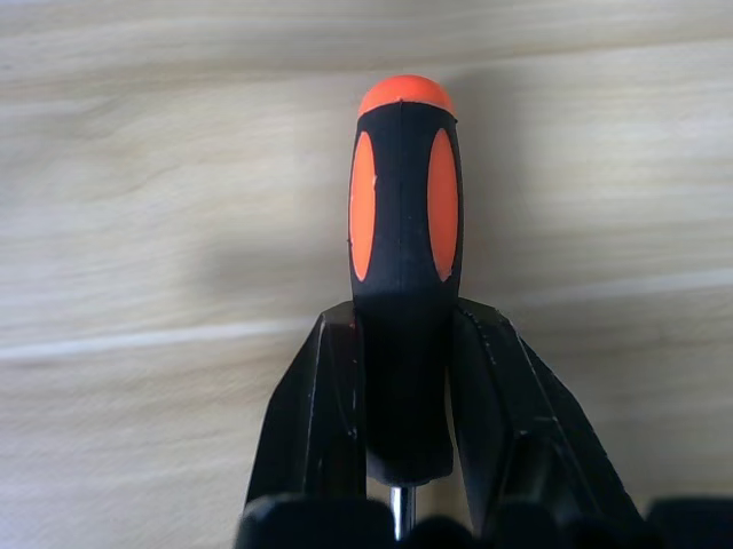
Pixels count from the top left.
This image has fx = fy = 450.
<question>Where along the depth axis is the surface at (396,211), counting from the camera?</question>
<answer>8.8 cm</answer>
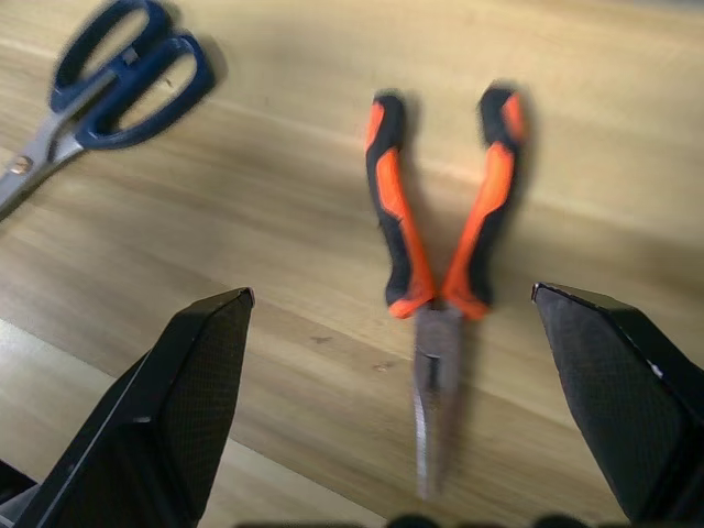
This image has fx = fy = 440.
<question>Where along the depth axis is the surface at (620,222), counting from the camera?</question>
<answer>16.6 cm</answer>
